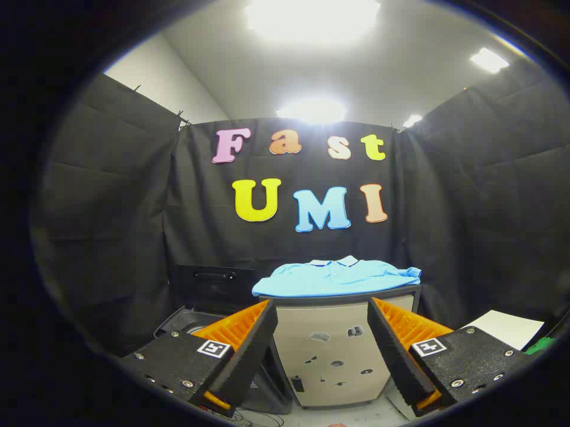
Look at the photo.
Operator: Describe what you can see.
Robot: Between two gripper fingers with orange parts, a light blue collared shirt lies on a pale stand in front of black curtains with colourful letters spelling "Fast UMI".
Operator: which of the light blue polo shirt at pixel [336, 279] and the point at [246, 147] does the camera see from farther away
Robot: The point at [246, 147]
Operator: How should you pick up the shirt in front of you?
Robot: Gently pinch the fabric's edge.
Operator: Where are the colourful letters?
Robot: The colourful letters are on the black curtain at the back.
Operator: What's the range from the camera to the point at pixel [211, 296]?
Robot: 27.2 in
